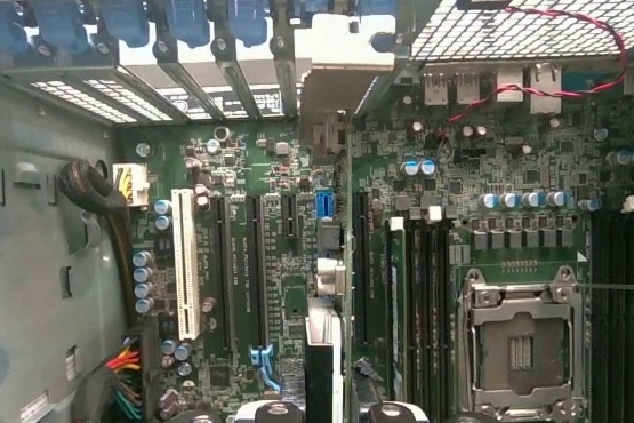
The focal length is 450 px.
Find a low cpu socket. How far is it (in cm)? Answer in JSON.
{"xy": [523, 352], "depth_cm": 26.9}
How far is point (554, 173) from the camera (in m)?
0.265
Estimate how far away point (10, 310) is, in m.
0.169
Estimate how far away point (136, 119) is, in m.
0.245
